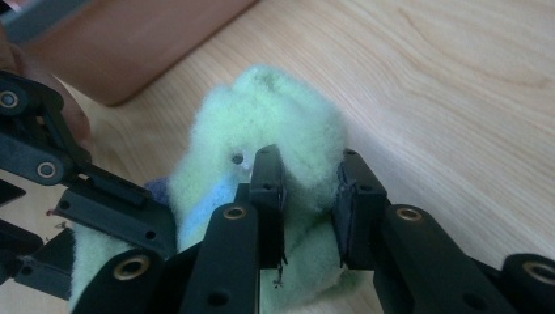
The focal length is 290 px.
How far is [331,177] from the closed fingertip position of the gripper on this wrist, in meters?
0.027

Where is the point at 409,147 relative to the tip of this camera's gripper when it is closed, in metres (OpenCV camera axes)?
(0.062, -0.012, 0.039)

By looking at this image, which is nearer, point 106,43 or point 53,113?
point 53,113

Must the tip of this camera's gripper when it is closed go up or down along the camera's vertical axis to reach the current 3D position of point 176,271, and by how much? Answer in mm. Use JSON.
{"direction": "down", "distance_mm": 18}

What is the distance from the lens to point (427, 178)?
141 millimetres

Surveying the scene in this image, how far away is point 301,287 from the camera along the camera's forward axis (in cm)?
8.2

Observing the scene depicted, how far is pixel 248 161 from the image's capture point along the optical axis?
0.294 feet

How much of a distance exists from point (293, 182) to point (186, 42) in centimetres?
19.2

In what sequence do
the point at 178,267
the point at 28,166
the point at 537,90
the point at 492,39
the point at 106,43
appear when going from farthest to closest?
1. the point at 106,43
2. the point at 492,39
3. the point at 537,90
4. the point at 28,166
5. the point at 178,267

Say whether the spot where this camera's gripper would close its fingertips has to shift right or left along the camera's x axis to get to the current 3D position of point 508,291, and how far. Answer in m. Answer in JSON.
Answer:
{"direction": "right", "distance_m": 0.036}

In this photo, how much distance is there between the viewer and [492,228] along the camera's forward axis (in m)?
0.124

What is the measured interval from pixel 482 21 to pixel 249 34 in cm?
15.9

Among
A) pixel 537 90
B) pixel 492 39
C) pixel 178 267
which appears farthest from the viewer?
pixel 492 39

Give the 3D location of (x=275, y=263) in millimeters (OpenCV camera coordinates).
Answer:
(0, 29, 77)

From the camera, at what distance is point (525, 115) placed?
0.141m

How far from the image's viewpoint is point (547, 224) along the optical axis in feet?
0.391

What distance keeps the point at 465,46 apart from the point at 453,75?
2.3cm

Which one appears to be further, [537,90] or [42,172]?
[537,90]

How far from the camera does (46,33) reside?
0.170m

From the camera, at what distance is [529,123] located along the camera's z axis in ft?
0.455

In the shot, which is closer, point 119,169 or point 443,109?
point 443,109

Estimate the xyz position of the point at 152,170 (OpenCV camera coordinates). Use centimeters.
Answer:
(-8.6, 1.0, 19.6)

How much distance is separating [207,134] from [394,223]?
0.195 feet

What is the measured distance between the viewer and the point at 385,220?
6.9cm

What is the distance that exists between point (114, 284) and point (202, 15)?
219 millimetres

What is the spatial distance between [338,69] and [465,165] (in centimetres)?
9.4

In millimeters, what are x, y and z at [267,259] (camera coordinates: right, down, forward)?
(-2, 28, 76)
